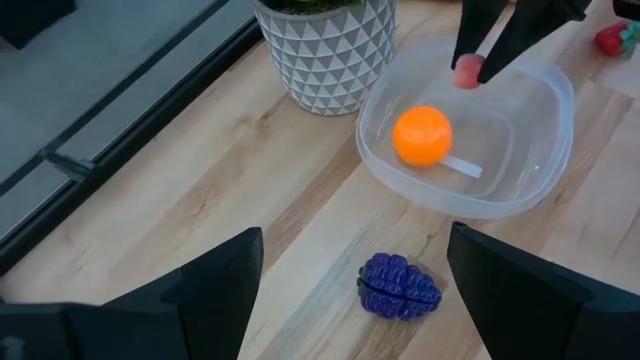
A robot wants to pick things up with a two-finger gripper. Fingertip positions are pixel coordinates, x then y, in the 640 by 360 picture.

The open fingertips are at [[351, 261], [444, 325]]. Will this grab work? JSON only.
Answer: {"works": true}

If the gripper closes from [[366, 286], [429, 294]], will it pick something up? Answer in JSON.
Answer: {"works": false, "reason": "too_narrow"}

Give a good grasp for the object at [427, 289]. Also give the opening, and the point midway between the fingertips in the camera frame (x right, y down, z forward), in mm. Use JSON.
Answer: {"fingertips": [[396, 335], [398, 247]], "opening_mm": 70, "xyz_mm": [61, 86, 264]}

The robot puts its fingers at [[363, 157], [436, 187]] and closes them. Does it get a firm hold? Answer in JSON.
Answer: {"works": false, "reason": "slips"}

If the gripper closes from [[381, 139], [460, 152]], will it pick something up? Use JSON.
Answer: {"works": true}

